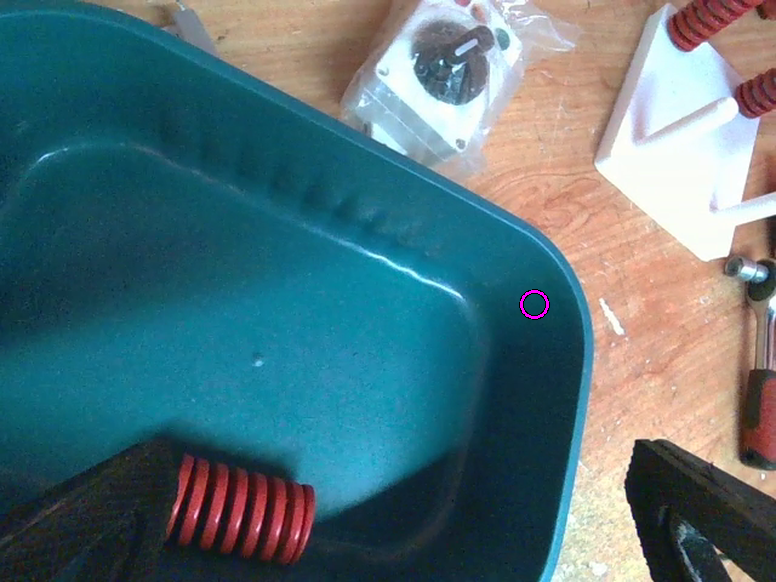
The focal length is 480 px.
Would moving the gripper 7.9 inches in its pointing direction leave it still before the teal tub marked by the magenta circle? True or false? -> False
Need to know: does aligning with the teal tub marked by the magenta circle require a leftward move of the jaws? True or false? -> False
